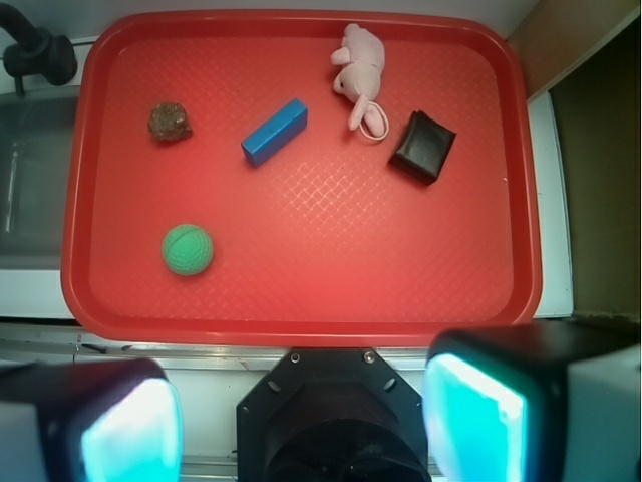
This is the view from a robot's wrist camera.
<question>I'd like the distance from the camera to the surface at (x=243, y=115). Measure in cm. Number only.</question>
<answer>30.1</answer>
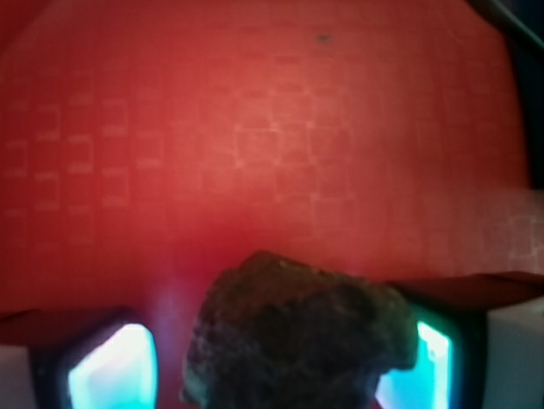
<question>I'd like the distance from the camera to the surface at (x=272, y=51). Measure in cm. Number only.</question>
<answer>8.1</answer>
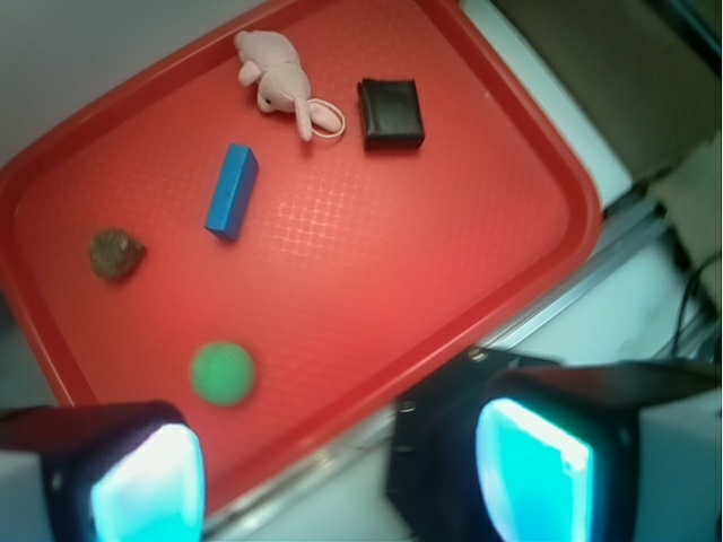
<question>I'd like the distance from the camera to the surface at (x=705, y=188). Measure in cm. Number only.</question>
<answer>24.6</answer>
